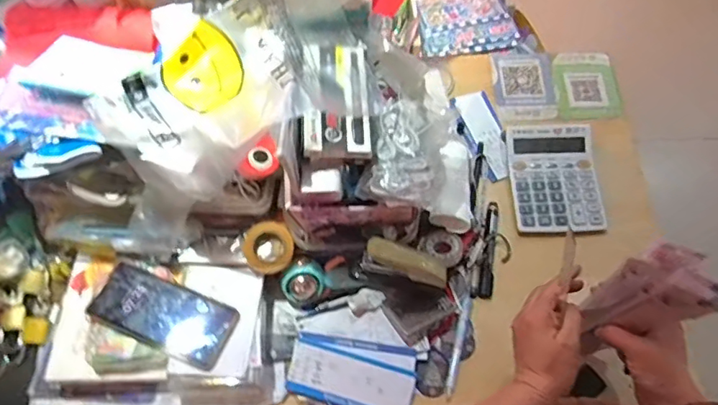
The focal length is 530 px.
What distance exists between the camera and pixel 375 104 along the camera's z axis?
58.3cm

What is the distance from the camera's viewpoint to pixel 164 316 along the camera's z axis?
61.9cm

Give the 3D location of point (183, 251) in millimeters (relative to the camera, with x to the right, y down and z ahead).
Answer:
(-216, 60, 659)

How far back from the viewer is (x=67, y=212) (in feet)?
2.274

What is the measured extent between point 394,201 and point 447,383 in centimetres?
24.3

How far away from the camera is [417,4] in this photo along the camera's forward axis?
1.136 m

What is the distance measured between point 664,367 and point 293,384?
0.396 meters

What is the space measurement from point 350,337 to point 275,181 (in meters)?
0.214

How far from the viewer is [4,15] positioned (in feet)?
2.186

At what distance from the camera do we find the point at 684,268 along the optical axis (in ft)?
1.397

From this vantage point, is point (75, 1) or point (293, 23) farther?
point (75, 1)

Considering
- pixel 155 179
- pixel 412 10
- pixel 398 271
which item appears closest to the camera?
pixel 155 179

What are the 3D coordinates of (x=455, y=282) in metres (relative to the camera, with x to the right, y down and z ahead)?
(0.127, 0.104, 0.701)

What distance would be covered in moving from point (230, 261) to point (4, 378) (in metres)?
0.330

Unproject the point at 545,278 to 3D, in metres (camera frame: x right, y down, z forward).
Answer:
(0.248, 0.101, 0.709)

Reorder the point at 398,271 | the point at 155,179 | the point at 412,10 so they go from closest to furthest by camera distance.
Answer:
the point at 155,179, the point at 398,271, the point at 412,10

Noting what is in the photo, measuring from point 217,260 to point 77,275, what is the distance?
0.600 ft

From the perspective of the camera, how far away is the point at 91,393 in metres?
0.643

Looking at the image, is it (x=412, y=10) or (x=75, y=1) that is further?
(x=412, y=10)

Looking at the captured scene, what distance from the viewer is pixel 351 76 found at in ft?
1.947

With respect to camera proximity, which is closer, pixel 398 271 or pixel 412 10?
pixel 398 271

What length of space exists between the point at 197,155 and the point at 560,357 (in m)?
0.414

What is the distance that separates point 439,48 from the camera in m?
1.065
